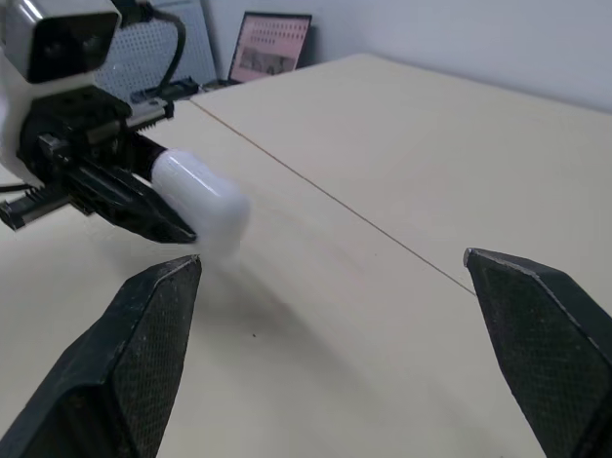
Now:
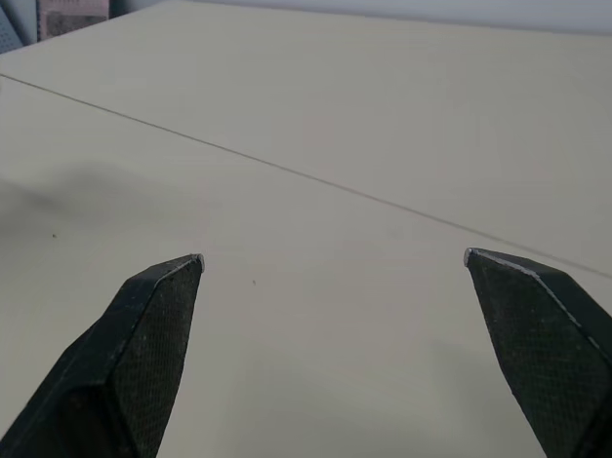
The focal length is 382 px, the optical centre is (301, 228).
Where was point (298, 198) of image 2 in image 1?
hidden
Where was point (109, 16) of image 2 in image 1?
[297, 63]
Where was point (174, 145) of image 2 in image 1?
[382, 258]
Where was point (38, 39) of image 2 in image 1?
[230, 70]
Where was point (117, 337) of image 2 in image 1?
on the gripper
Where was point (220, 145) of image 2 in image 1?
[437, 275]
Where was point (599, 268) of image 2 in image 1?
out of view
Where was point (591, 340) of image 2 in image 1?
on the gripper
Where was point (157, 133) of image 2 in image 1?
[362, 233]
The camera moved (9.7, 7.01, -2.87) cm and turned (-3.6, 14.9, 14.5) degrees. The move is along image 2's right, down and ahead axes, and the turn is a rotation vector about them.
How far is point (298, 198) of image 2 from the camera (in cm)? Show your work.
Match in image 1: hidden, so can't triangulate
Depth ≈ 25.6 cm
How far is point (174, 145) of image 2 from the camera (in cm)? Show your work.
Match in image 1: (382, 258)
Lens distortion: small
With the camera's turn undone = (382, 258) rotated by (3.6, -14.9, -14.5) degrees = (284, 225)
Disparity in x = 284 - 174 = 110 px
Pixels from centre = 284 - 301 = -17 px
Depth = (focal length · move right - pixels from centre · move ahead) / disparity = (382 · 9.7 - (-17) · (-2.87)) / 110 = (3705.4 - 48.79) / 110 = 3656.61 / 110 = 33.2 cm
